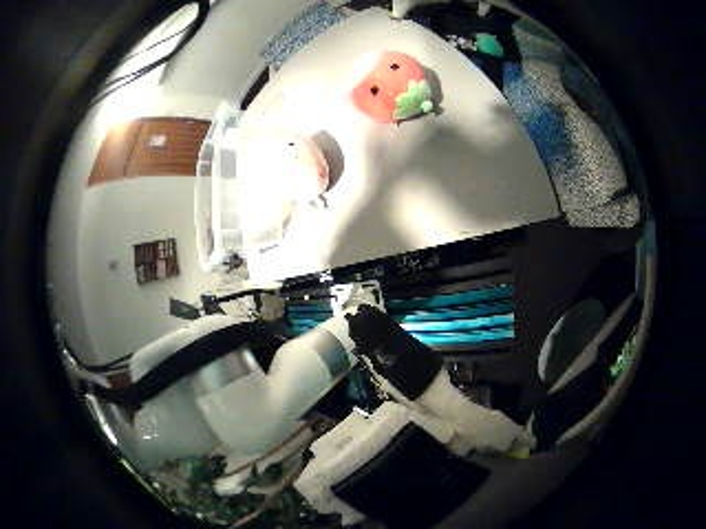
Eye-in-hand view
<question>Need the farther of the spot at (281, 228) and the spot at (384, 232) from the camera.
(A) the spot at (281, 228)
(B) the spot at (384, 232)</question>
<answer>(A) the spot at (281, 228)</answer>
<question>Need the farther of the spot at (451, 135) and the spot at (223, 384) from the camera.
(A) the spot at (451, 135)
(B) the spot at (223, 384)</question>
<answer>(A) the spot at (451, 135)</answer>
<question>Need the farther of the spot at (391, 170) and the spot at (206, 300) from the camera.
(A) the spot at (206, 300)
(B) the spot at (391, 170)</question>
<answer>(A) the spot at (206, 300)</answer>
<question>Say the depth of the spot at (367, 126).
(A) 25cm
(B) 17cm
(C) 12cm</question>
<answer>(A) 25cm</answer>
